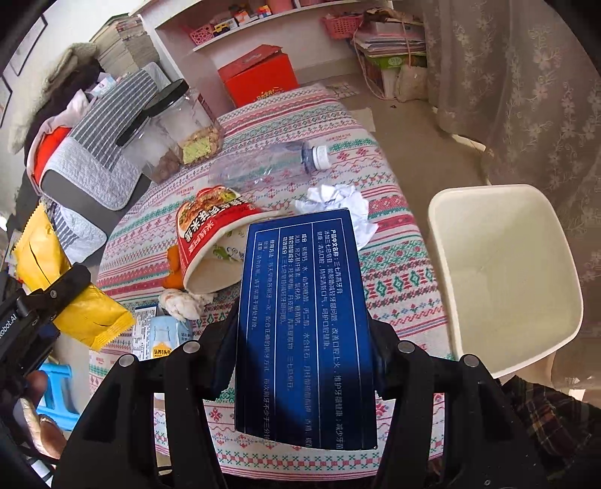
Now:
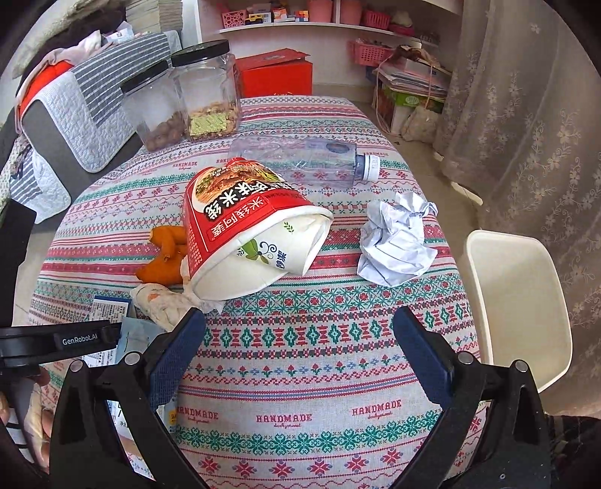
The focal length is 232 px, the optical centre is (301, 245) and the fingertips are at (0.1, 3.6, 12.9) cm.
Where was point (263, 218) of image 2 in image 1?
[212, 236]
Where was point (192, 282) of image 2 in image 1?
[185, 285]
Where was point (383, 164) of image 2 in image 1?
[344, 146]
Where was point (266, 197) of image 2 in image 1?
[215, 219]
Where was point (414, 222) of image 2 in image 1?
[354, 201]
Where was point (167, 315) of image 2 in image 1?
[177, 308]
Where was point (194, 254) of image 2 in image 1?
[182, 267]
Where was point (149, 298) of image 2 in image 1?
[166, 300]
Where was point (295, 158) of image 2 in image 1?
[265, 164]
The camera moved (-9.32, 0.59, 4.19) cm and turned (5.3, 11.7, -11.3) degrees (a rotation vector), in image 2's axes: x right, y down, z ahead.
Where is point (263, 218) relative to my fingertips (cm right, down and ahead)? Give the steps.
Match in image 1: (212, 236)
Lens distortion: small
Corrected for the turn = (212, 236) rotated by (-5.3, -11.7, 11.3) degrees = (155, 234)
Disparity in x = 155 - 263 = -108 px
Pixels from centre = 155 - 301 = -146 px
Depth = (focal length * move right - pixels from centre * move ahead) / disparity = (232 * (-9.32) - (-146) * 4.19) / (-108) = (-2162.24 - (-611.74)) / (-108) = -1550.5 / (-108) = 14.4 cm
Right of the camera = (x - centre x) * depth / focal length = (263 - 301) * 14.4 / 232 = -2.4 cm
Down from the camera = (y - centre y) * depth / focal length = (218 - 245) * 14.4 / 232 = -1.7 cm
Offset = (right, down, depth) - fingertips = (-2.4, -1.7, 14.4) - (0.1, 3.6, 12.9) = (-2.5, -5.3, 1.5) cm
Is that point where the fingertips would close? no
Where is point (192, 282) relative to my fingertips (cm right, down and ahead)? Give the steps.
Match in image 1: (185, 285)
Lens distortion: too large to triangulate
Estimated depth: about 13.4 cm
Right of the camera: about -6.8 cm
Down from the camera: about 2.3 cm
Offset = (right, down, depth) - fingertips = (-6.8, 2.3, 13.4) - (0.1, 3.6, 12.9) = (-6.9, -1.3, 0.5) cm
Is that point where the fingertips would close? no
